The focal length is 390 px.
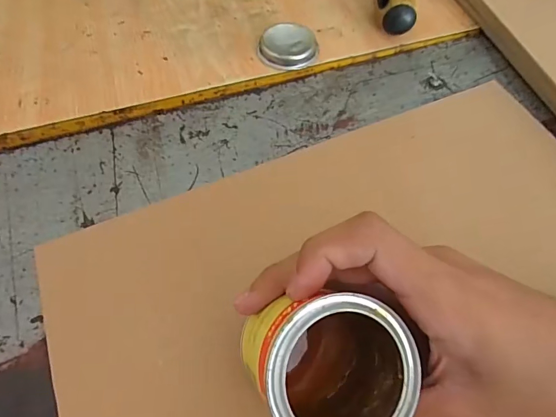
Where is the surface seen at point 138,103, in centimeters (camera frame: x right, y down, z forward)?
(-10.2, -7.7, 28.6)

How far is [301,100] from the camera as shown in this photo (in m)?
0.30

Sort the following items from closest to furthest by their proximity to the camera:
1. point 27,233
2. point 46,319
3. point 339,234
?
point 339,234
point 46,319
point 27,233

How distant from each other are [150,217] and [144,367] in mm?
89

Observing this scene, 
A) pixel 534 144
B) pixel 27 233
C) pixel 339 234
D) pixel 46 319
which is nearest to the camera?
pixel 339 234

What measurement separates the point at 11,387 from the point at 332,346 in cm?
16.2

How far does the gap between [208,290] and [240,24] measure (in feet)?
0.77

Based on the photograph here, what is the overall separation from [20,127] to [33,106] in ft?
0.07

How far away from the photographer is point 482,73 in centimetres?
31.5

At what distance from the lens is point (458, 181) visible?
26.1cm

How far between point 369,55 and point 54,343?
0.30 m

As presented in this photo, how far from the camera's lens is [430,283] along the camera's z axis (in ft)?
0.47

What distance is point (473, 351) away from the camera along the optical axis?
143 mm

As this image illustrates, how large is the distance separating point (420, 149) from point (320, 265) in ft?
0.53

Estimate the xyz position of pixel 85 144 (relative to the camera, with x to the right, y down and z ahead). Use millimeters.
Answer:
(-137, -45, 276)

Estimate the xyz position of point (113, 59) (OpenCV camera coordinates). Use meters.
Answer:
(-0.132, -0.120, 0.312)

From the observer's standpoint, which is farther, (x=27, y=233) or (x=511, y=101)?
(x=511, y=101)

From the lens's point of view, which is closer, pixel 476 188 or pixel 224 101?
pixel 476 188

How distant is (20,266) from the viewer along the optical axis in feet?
0.75

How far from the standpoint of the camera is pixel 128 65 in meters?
0.31

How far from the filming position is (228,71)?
12.02 inches

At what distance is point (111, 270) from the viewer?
0.22 metres

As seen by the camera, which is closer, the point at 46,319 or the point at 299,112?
the point at 46,319
